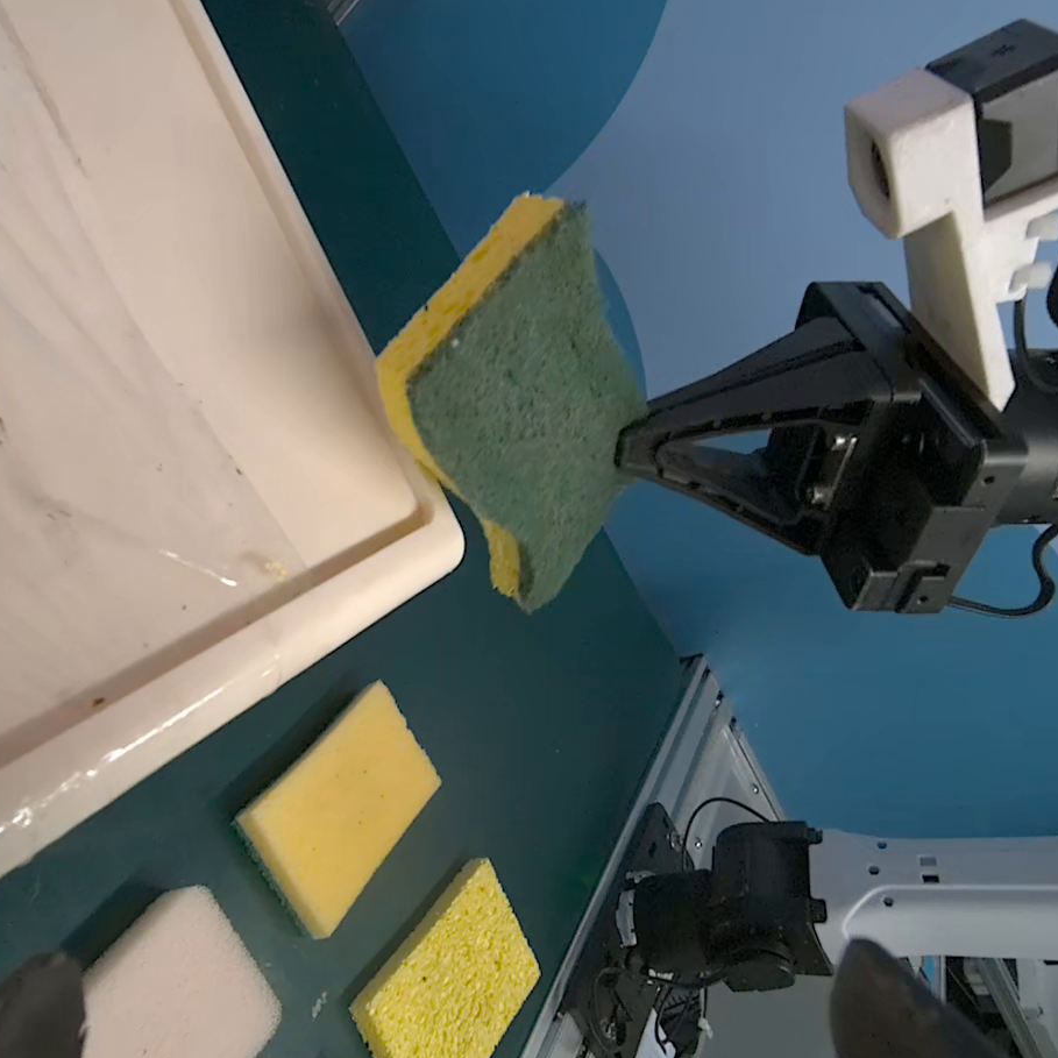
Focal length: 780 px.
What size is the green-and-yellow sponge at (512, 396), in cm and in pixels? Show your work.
Actual size ≈ 10.5 cm
Edge pixels: (470, 252), (566, 581)
Apparent size = sqrt((566 - 470)^2 + (581 - 252)^2) = 343 px
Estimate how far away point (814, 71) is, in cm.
58.6
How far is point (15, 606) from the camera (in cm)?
12.9
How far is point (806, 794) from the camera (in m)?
0.802
